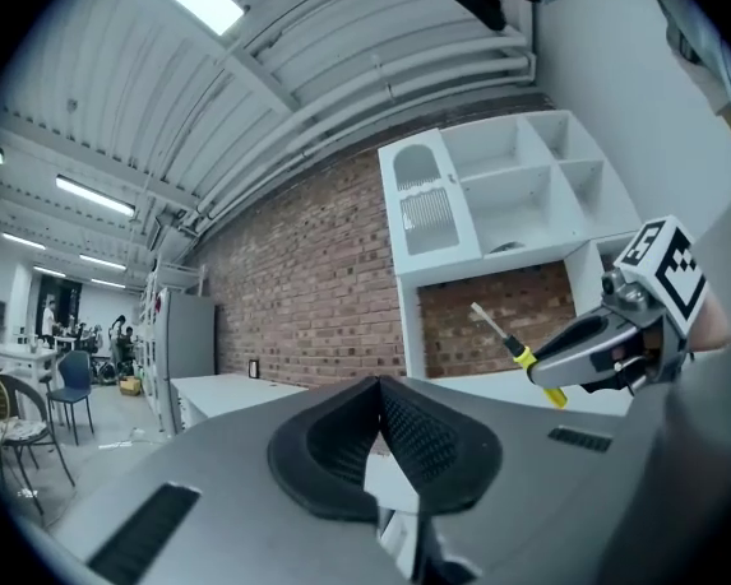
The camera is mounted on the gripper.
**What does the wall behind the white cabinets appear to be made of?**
The wall appears to be made of brick.

**What's the camera depth reading for pixel x=286, y=343? No need to be exact.**
4 feet

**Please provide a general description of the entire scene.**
The photo shows a large indoor room with a ribbed ceiling, exposed pipes and bright strip lights. White cabinets and counters stand along one side, while chairs and several people can be seen in the distance on the left. Gripper jaws occupy the foreground, and another gripper bearing a black-and-white marker is visible on the right.

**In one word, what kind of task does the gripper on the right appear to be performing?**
Holding

**What distance separates pixel x=359, y=247 from the camera? No need to be exact.**
4 feet

**I want to know how far pixel x=384, y=465 is from the camera. No need to be exact.**
3 feet

